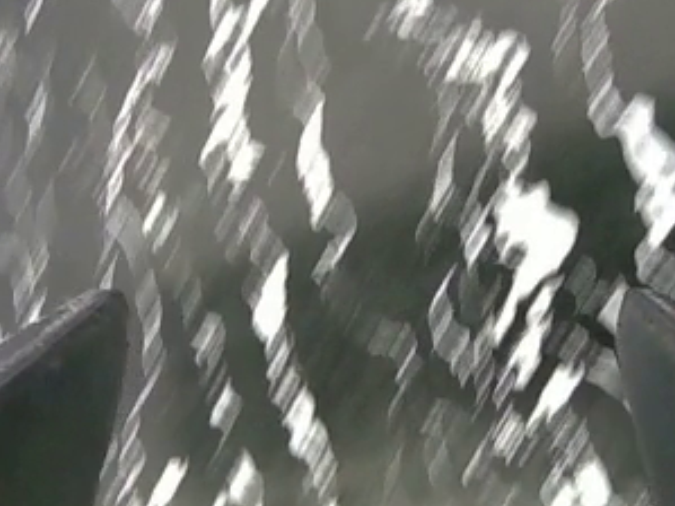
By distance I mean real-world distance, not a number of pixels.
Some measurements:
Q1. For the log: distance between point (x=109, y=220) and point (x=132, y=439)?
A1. 11.2 centimeters

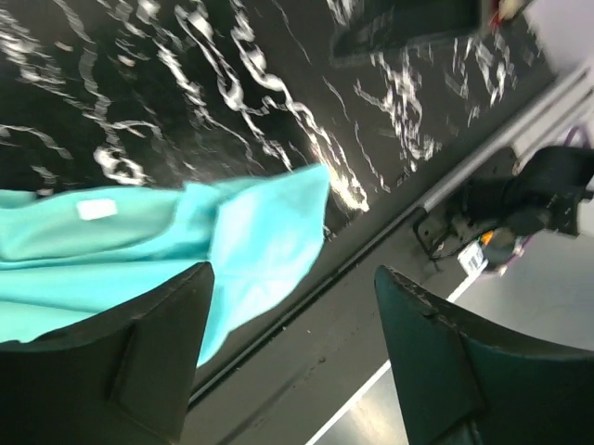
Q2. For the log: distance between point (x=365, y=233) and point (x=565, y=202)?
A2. 19.6 centimeters

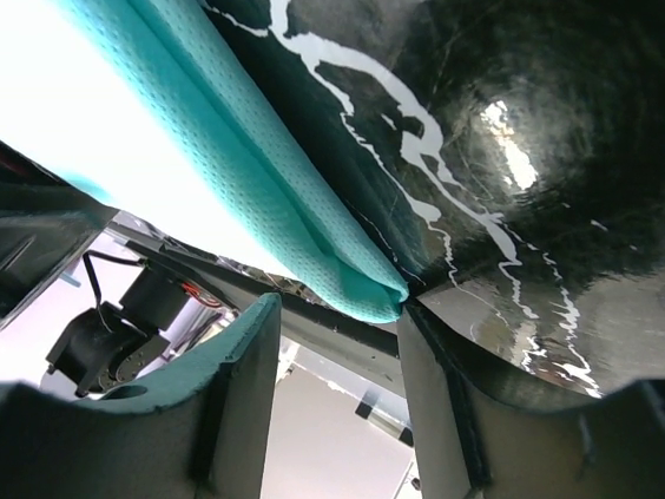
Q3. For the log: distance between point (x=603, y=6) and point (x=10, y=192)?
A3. 33.2 centimeters

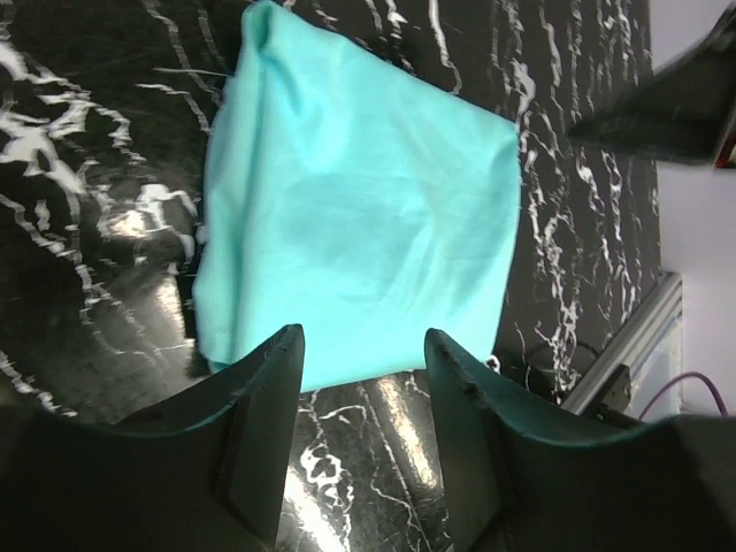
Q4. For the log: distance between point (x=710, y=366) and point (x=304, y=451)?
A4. 77.1 centimeters

